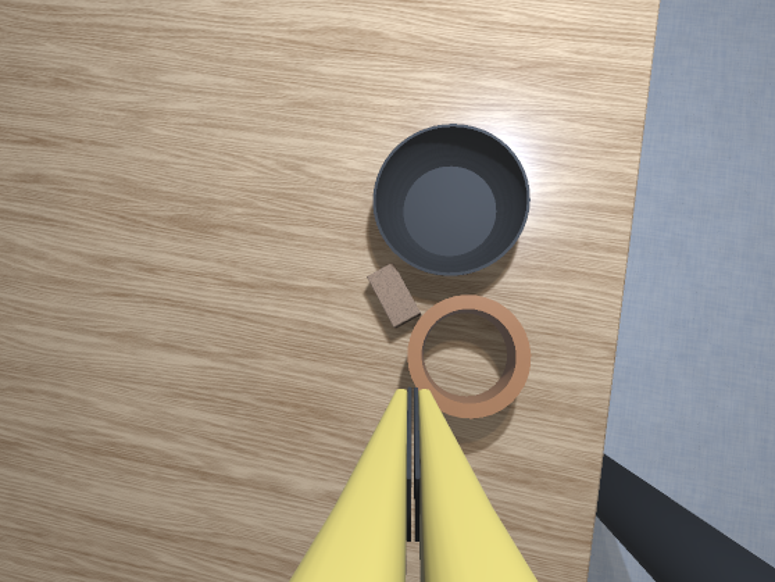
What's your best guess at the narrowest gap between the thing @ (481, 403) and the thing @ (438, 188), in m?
0.018 meters

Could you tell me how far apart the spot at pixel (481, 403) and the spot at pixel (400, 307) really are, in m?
0.106 meters

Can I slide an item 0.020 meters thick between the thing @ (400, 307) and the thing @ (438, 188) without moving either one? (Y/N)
N

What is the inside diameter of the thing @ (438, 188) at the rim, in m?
0.131 meters

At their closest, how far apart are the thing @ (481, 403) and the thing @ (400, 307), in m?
0.005 meters

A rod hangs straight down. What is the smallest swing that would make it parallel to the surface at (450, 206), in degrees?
90°

